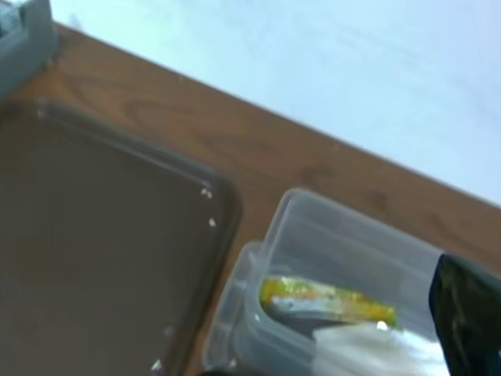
Query: After going 10 cm forward, am I still short of the brown tray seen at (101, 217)? True or false?
Result: true
Query: How far is the brown tray laterally from where the fingertips are in centimetres?
Result: left 11.0 cm
